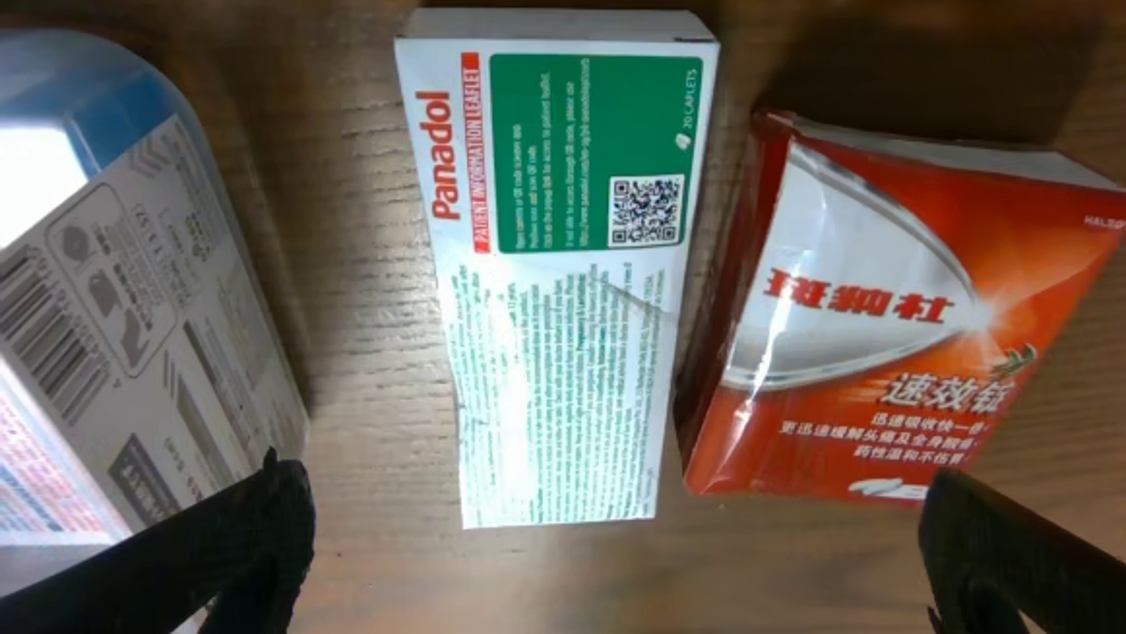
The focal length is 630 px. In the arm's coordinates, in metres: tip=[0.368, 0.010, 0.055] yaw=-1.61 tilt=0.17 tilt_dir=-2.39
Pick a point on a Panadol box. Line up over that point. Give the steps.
Panadol box: at (559, 272)
Where the gripper would land: (591, 358)
Offset right in the image: about -0.006 m
Offset up in the image: about 0.022 m
Image right, in the arm's axes = (cos(yaw), sin(yaw)) = (cos(-1.61), sin(-1.61)) = (-0.039, -0.999)
Image up, in the arm's axes = (-sin(yaw), cos(yaw)) = (0.999, -0.039)
Move = offset right * image right + offset up * image up = -0.006 * (-0.039, -0.999) + 0.022 * (0.999, -0.039) = (0.022, 0.005) m
Goal = tip + move = (0.368, 0.010) + (0.022, 0.005) = (0.390, 0.015) m
Distance to move = sqrt(0.022^2 + 0.005^2) = 0.023 m
Lined up before moving (within 0.02 m)? 0.023 >= 0.02, so no
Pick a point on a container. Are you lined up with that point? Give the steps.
Container: at (88, 171)
Where the gripper would land: (591, 358)
Offset right in the image: about -0.076 m
Offset up in the image: about 0.045 m
Image right, in the arm's axes = (cos(yaw), sin(yaw)) = (cos(-1.61), sin(-1.61)) = (-0.039, -0.999)
Image up, in the arm's axes = (-sin(yaw), cos(yaw)) = (0.999, -0.039)
Move = offset right * image right + offset up * image up = -0.076 * (-0.039, -0.999) + 0.045 * (0.999, -0.039) = (0.048, 0.074) m
Goal = tip + move = (0.368, 0.010) + (0.048, 0.074) = (0.416, 0.084) m
Distance to move = sqrt(0.048^2 + 0.074^2) = 0.088 m
Lined up (within 0.02 m)? 0.088 >= 0.02, so no
